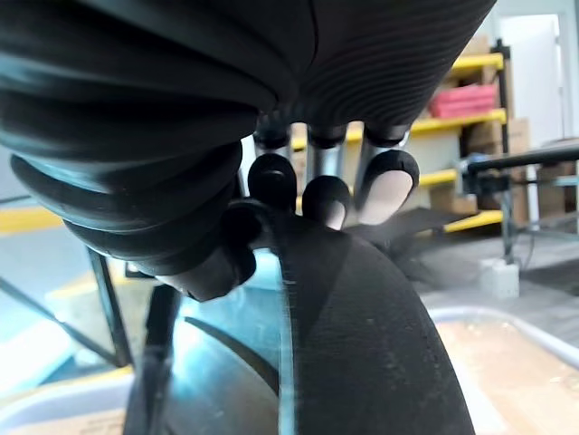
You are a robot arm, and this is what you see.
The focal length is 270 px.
Q1. please estimate depth for the dark rounded plastic housing at (361, 344)
(Unit: centimeters) Digits only.
A1. 5.5

Q2. Need the closer of the spot at (552, 309) and the spot at (555, 380) to the camera.
A2. spot at (555, 380)

Q3. Checking: how far is the spot at (204, 34) from my camera right now? (Unit: centimeters) Digits only.
A3. 3.8

Q4. Please compute the straight-line distance between the dark rounded plastic housing at (361, 344) and the spot at (159, 121). (Unit: centimeters) Digits only.
A4. 5.5

Q5. Does the camera see the spot at (138, 140) at a greater distance than the spot at (144, 268)? (Y/N)
A5. N

Q6. For the spot at (159, 121) and the spot at (314, 177), which is farther from the camera?
A6. spot at (314, 177)

Q7. How far is the spot at (552, 309) from the spot at (138, 140)? (Unit: centimeters) Digits only.
A7. 129.4

Q8. Distance from the spot at (144, 268) to the spot at (314, 177)? (Unit: centimeters) Digits only.
A8. 8.1

